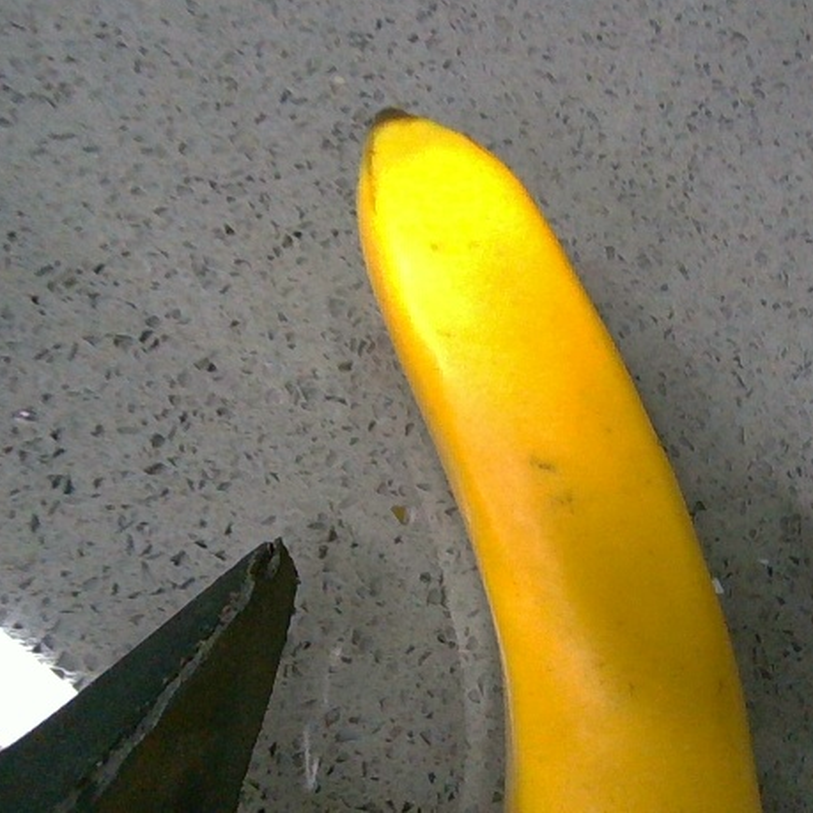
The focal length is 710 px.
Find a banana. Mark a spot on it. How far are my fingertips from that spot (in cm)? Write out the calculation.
Where the fingertips would meet: pixel (555, 554), depth: about 10.0 cm
Banana: pixel (627, 720), depth: about 9.1 cm
Forward = object depth - fingertip depth = 9.1 - 10.0 = -0.9 cm
Right of the fingertips: about 0.9 cm
Down from the fingertips: about 2.0 cm
Total distance = sqrt(forward^2 + right^2 + down^2) = sqrt((-0.9)^2 + 0.9^2 + 2.0^2) = 2.4 cm
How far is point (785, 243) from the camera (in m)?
0.166
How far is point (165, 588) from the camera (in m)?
0.121
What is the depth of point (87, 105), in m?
0.147
